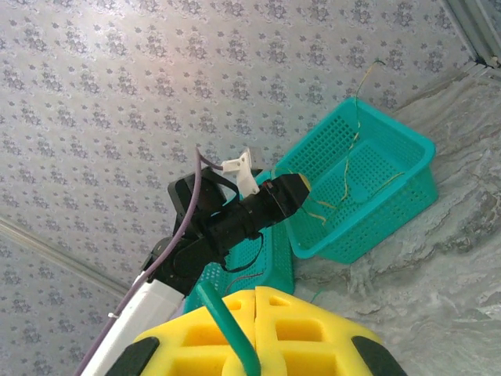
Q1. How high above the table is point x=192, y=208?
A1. ~29.8 cm

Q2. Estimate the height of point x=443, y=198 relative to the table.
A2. ~0.0 cm

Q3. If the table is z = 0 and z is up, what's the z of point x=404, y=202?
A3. ~5.6 cm

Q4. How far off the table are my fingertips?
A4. ~35.1 cm

